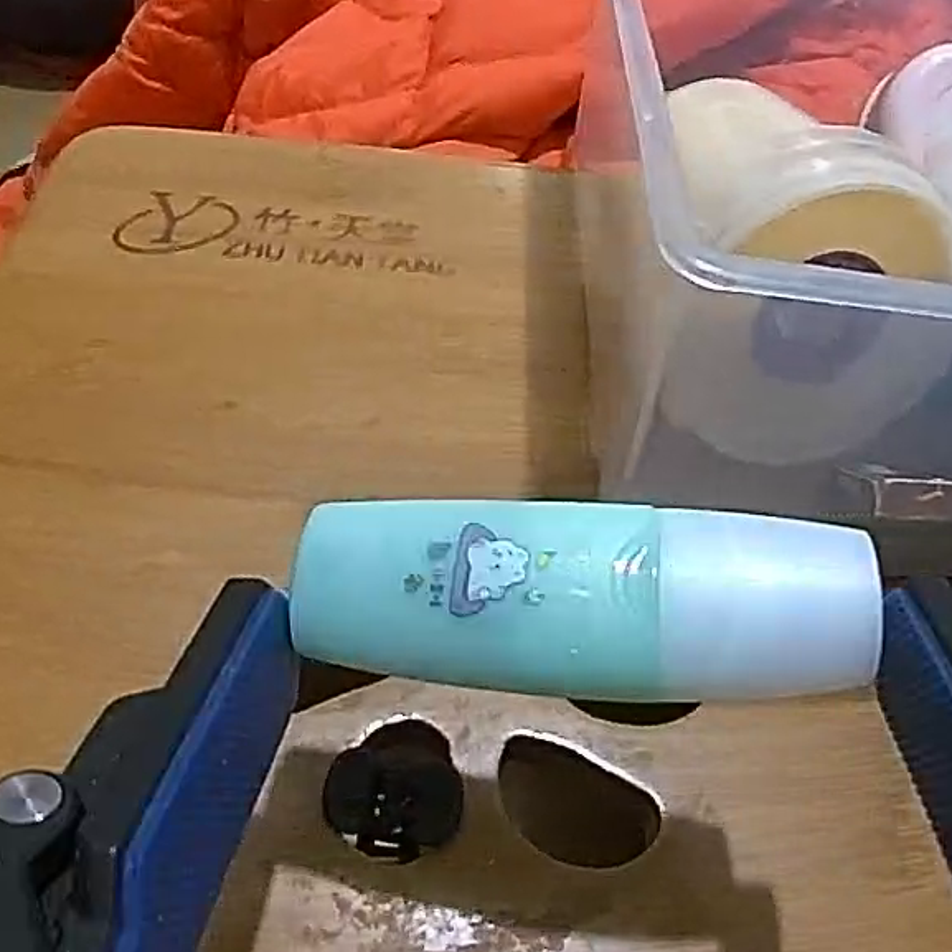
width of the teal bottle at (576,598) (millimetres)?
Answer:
21 millimetres.
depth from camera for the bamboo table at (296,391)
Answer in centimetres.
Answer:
19.9 centimetres.
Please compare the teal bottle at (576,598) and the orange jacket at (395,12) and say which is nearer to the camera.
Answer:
The teal bottle.
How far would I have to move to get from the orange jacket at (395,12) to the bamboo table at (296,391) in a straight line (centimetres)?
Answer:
22.9 centimetres.
